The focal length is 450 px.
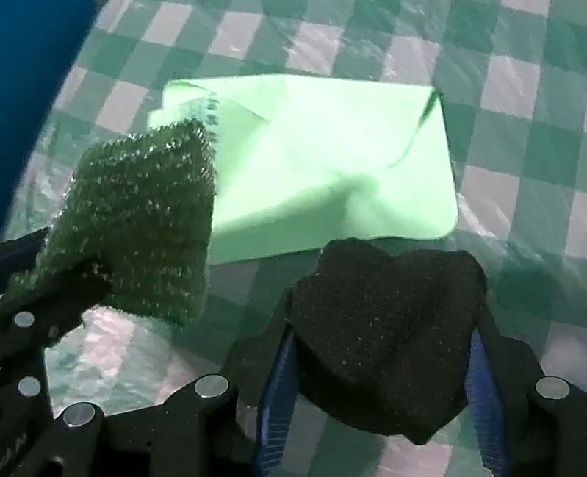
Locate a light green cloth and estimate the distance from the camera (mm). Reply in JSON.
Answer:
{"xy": [320, 169], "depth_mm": 243}

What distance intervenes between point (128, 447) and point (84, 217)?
0.10m

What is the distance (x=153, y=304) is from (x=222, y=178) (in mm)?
103

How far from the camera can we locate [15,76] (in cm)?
28.4

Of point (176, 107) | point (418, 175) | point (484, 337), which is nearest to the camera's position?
point (484, 337)

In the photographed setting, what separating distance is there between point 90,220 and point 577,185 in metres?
0.22

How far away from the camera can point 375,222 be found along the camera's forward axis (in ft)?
0.75

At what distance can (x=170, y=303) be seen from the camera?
176 millimetres

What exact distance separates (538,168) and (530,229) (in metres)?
0.03

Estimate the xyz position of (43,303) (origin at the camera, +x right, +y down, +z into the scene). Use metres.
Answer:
(-0.088, 0.024, 0.141)

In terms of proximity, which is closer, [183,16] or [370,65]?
[370,65]

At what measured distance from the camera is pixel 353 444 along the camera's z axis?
0.651ft

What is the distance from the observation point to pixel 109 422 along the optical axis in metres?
0.08

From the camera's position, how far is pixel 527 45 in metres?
0.22

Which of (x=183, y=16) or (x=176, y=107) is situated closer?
(x=176, y=107)

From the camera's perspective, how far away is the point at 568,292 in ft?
0.62

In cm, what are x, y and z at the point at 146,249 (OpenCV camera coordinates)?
(-5.5, 0.5, 16.5)

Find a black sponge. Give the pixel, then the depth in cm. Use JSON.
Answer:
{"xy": [386, 338], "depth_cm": 10.4}

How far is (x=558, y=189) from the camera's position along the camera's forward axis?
20.2cm
